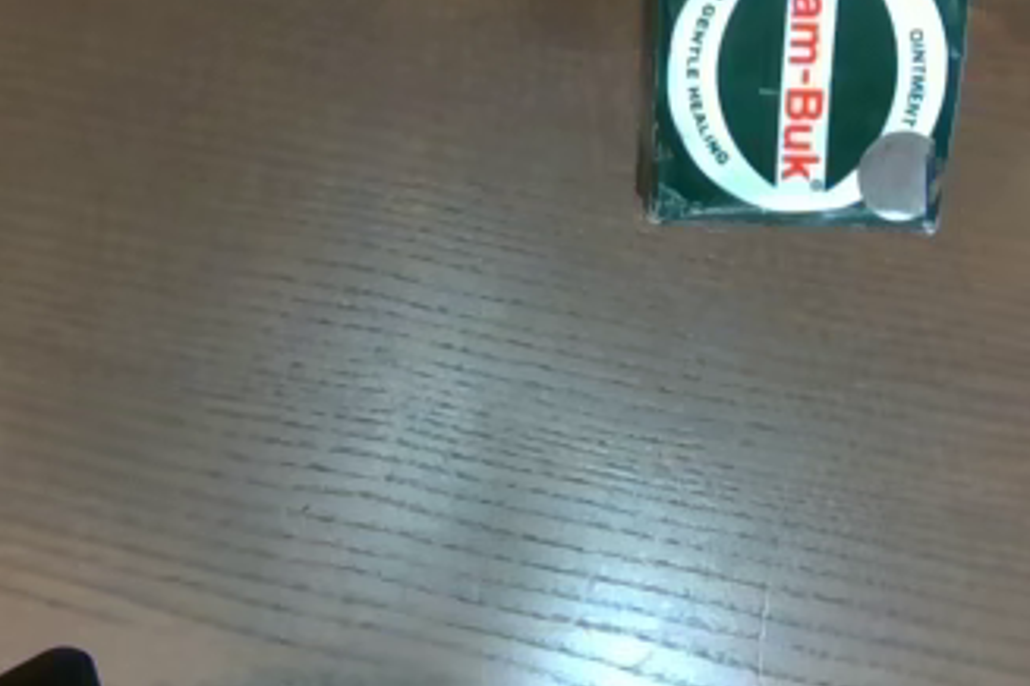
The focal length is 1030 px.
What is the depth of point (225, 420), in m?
0.252
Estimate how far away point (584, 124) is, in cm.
22.9
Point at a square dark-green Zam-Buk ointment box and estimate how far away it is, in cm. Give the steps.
Position in the image: (811, 20)
Edges: (657, 53), (958, 74)
Size in the image = √((958 − 657)² + (74 − 53)²) = 302 px
True size ≈ 6.0 cm
Depth = focal length × true size / size in the image = 1030 × 6.0 / 302 = 20.5 cm
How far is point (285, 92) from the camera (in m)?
0.230
